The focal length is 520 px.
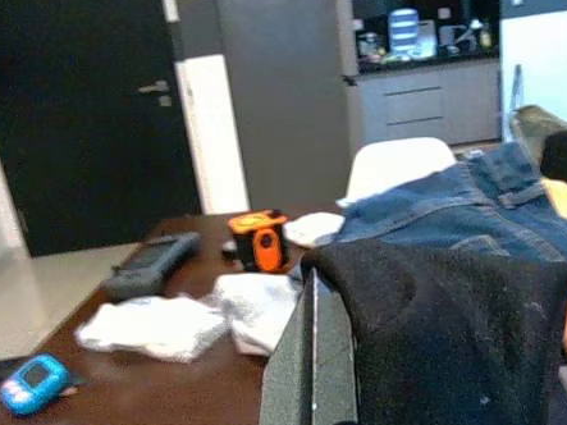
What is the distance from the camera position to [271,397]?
0.263ft

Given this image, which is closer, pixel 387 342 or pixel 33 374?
pixel 387 342

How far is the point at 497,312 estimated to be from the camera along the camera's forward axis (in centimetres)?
8.6

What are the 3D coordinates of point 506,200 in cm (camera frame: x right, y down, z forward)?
(22.0, -1.2, 50.4)

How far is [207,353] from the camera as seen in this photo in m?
0.626

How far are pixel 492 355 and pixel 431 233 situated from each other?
41.6 centimetres

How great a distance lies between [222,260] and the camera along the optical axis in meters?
0.900

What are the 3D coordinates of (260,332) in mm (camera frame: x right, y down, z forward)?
(-26, 136, 606)

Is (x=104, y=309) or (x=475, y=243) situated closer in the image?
(x=475, y=243)

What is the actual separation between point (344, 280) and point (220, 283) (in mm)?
582

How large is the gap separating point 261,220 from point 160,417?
0.354m

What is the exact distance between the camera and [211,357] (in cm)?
61.7

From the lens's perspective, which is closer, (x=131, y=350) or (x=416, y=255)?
(x=416, y=255)

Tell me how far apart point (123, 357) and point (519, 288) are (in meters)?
0.625

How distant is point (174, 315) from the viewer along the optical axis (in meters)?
0.677

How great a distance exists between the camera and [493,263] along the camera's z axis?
0.097m

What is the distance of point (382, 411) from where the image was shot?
0.236 feet

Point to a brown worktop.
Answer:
(136, 405)
